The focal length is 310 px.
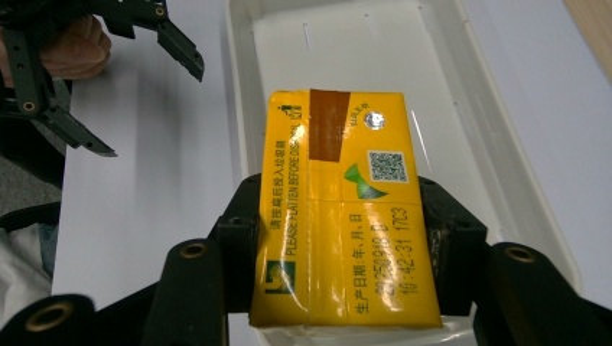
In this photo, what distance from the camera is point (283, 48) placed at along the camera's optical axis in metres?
0.310

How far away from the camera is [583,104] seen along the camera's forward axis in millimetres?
271

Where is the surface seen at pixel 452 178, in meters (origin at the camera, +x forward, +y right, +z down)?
(0.253, 0.120, 0.003)

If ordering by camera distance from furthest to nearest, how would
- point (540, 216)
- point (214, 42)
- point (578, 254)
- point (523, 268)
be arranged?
point (214, 42) > point (578, 254) > point (540, 216) > point (523, 268)

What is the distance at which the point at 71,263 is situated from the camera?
0.812 feet

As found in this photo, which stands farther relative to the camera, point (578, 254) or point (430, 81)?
point (430, 81)

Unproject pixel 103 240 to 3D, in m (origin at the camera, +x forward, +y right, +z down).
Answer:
(0.253, -0.164, 0.054)

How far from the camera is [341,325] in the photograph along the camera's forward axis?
0.068 metres

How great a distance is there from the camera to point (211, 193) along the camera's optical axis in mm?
263

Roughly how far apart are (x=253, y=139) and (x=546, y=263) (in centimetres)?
22.1

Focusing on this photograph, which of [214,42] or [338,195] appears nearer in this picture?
[338,195]

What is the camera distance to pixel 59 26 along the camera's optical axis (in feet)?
0.664

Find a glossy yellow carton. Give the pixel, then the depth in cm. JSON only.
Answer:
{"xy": [345, 209], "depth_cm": 7.9}

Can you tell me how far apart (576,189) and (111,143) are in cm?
39.6

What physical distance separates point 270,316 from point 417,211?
0.143 feet

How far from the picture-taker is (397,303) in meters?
0.070

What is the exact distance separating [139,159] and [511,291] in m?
0.290

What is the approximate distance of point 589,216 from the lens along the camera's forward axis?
0.786ft
